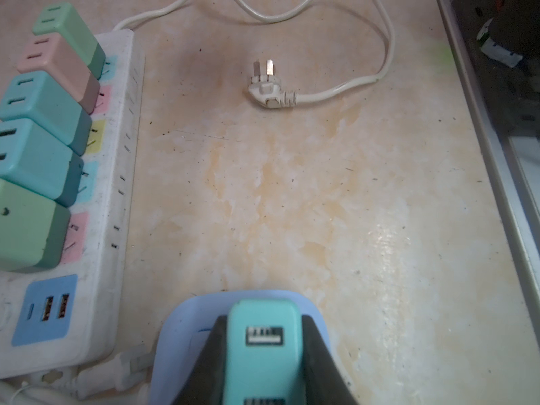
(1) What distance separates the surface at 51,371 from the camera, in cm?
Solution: 14.6 centimeters.
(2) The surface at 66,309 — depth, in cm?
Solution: 13.6 centimeters.
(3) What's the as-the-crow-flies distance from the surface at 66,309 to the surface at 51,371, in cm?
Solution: 4.6 centimeters.
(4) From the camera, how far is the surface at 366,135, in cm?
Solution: 21.3 centimeters.
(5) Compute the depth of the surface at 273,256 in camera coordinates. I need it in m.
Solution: 0.173 meters.
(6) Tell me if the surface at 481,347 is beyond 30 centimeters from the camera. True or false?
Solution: False.
